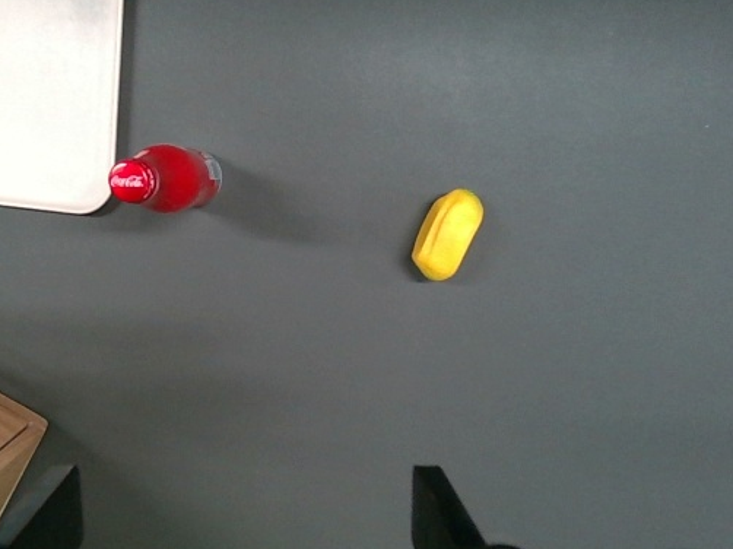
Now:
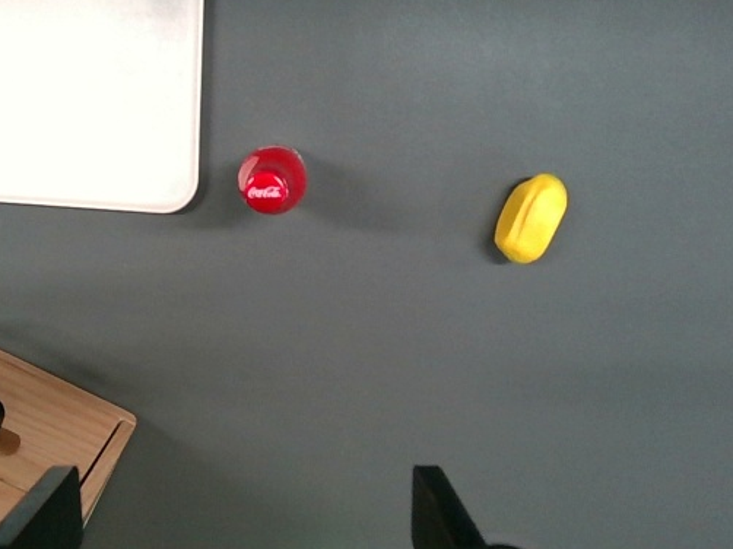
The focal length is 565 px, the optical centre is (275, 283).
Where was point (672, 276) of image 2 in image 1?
[600, 303]
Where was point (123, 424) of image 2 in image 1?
[31, 427]
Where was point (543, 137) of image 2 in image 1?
[463, 154]
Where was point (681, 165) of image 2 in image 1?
[605, 188]
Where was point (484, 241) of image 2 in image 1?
[402, 257]
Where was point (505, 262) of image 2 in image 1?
[423, 278]
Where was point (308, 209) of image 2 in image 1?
[225, 217]
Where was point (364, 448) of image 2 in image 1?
[280, 469]
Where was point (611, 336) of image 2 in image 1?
[537, 363]
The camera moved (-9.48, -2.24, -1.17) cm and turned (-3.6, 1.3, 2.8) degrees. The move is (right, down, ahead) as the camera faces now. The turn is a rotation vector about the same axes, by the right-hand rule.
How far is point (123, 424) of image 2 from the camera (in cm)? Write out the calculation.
In image 1: (31, 427)
Lens distortion: small
Corrected for the turn = (31, 427) rotated by (3.6, -1.3, -2.8) degrees = (26, 403)
Parallax in x = 26 - 123 = -97 px
Pixels from centre = 26 - 275 = -249 px
Depth = (focal length · move right - pixels from centre · move ahead) / parallax = (565 · (-9.48) - (-249) · (-1.17)) / (-97) = (-5356.2 - 291.33) / (-97) = -5647.53 / (-97) = 58.2 cm
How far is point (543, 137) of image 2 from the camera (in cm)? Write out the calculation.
In image 1: (463, 154)
Lens distortion: small
Corrected for the turn = (463, 154) rotated by (3.6, -1.3, -2.8) degrees = (444, 108)
Parallax in x = 444 - 543 = -99 px
Pixels from centre = 444 - 275 = 169 px
Depth = (focal length · move right - pixels from centre · move ahead) / parallax = (565 · (-9.48) - 169 · (-1.17)) / (-99) = (-5356.2 - (-197.73)) / (-99) = -5158.47 / (-99) = 52.1 cm
